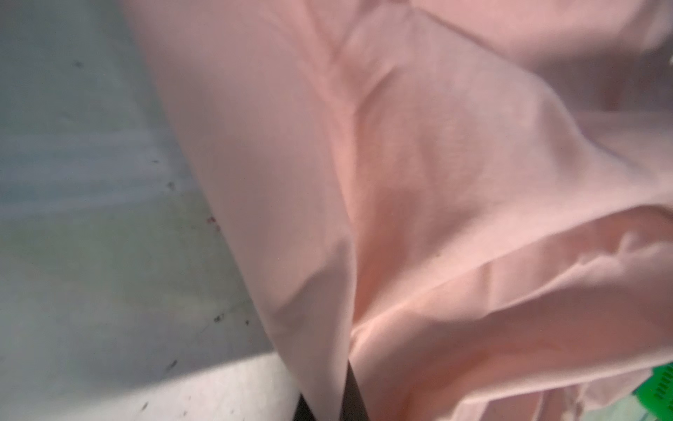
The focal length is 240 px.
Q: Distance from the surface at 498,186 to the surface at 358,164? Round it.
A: Around 0.05 meters.
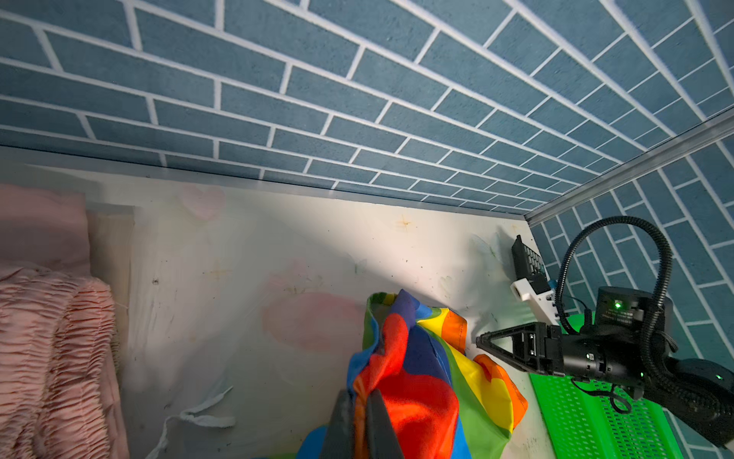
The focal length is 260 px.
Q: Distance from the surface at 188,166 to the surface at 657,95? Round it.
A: Around 0.70 meters.
